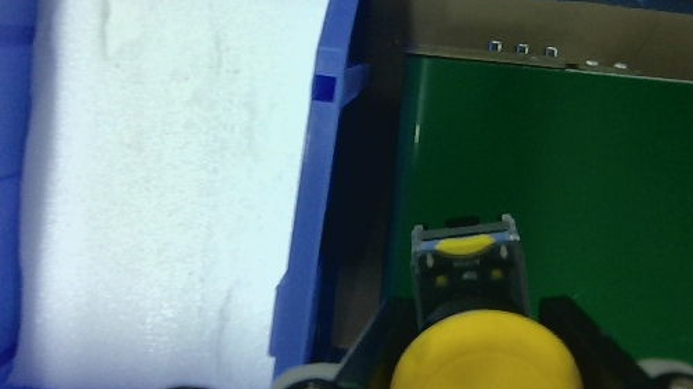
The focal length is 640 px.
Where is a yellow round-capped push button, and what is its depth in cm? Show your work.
Location: (487, 370)
Opposite edges: (395, 371), (577, 371)
Size in pixels = 577 - 395 = 182 px
True size ≈ 3.7 cm
Distance from the camera = focal length * true size / size in pixels = 640 * 3.7 / 182 = 13.0 cm
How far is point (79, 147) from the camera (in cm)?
35.4
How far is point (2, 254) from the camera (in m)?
0.35
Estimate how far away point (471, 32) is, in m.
0.38
